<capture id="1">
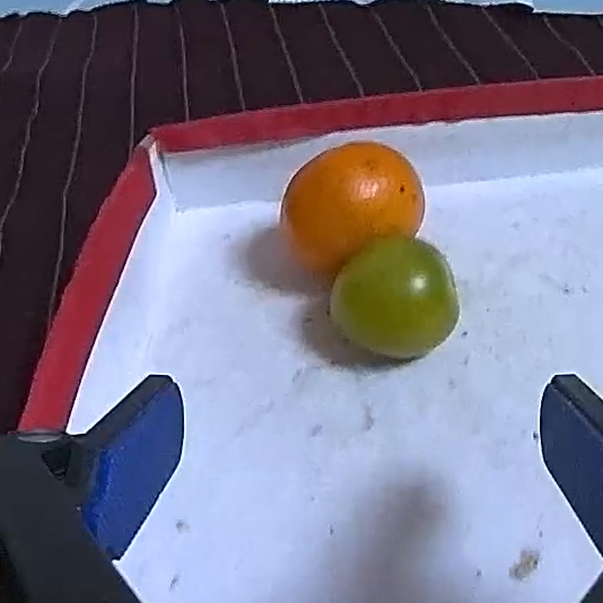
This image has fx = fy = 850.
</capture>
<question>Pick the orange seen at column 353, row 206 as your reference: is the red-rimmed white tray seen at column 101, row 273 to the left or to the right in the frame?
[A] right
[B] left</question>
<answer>[B] left</answer>
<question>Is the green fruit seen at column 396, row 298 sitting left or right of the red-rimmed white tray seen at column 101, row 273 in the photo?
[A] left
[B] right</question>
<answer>[B] right</answer>
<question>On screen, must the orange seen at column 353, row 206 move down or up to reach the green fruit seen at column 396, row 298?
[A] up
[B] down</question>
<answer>[B] down</answer>
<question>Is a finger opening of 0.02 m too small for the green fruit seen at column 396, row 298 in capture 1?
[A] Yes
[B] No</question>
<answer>[A] Yes</answer>
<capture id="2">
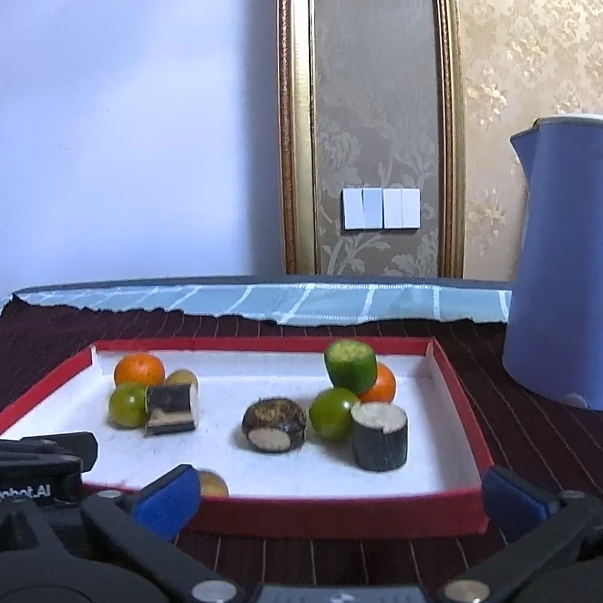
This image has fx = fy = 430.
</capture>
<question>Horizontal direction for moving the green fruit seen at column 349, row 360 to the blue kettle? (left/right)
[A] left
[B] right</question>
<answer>[B] right</answer>
